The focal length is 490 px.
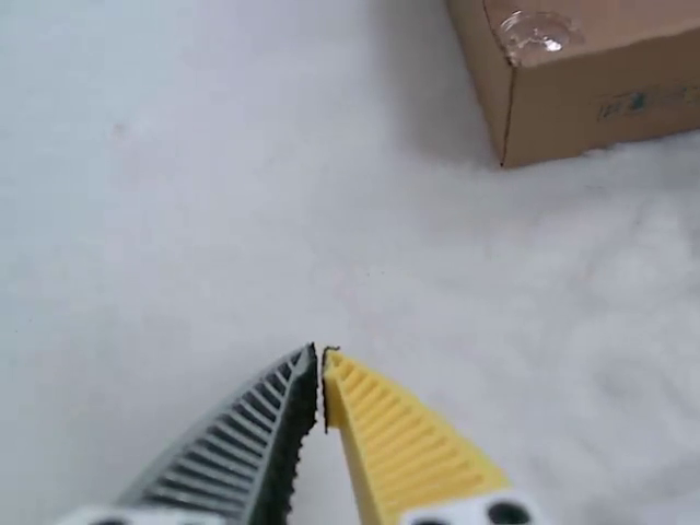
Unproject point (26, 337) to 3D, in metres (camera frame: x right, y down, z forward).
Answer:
(-0.146, 0.033, 0.222)

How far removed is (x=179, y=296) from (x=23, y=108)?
185mm

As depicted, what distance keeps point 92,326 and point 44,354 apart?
2.4 cm

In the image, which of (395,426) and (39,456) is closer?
(395,426)

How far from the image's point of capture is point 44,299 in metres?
0.229

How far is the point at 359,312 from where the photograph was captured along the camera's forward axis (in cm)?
19.1

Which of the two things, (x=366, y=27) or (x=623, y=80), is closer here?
(x=623, y=80)

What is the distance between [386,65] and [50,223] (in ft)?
0.615

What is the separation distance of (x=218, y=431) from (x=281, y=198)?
0.143 meters

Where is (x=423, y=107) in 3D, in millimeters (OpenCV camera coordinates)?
(34, -74, 233)

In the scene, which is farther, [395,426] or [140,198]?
[140,198]

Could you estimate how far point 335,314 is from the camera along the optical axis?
0.193m

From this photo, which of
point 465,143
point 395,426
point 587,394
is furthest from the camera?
point 465,143

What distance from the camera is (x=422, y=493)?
84mm

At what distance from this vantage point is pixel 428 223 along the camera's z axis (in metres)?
0.203

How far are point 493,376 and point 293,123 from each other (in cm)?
15.4

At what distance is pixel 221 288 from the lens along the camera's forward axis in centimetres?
21.2

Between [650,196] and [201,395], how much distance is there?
0.622ft

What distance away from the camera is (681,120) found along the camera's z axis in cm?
19.3

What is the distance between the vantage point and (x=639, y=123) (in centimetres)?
19.5

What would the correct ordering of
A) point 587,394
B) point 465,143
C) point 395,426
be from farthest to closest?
point 465,143, point 587,394, point 395,426

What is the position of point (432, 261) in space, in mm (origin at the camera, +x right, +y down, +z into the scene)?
(32, -1, 194)

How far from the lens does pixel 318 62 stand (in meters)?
0.262
